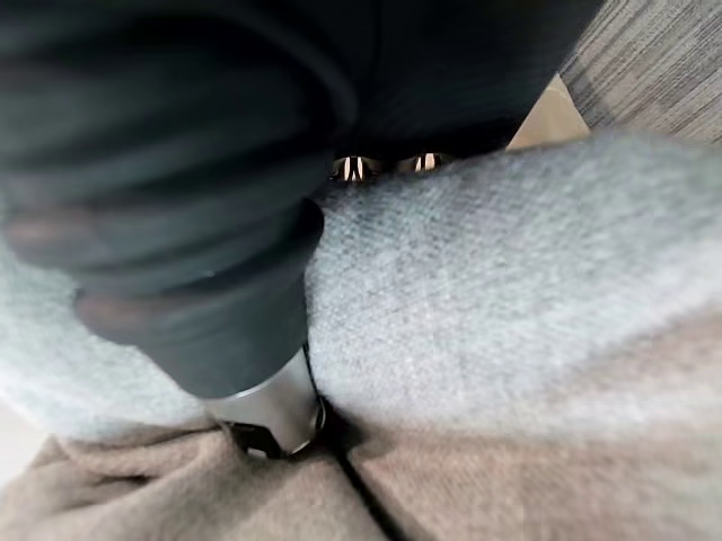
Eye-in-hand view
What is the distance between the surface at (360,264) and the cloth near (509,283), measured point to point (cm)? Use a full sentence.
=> The actual distance between the surface at (360,264) and the cloth near (509,283) is close to 2 cm.
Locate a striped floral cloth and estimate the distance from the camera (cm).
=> I don't see a striped floral cloth.
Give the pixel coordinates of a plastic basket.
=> I don't see the plastic basket anywhere in the frame.
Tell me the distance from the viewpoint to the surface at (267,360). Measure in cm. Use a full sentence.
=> The surface at (267,360) is at a depth of 6 cm.
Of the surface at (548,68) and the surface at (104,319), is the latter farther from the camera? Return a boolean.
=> False
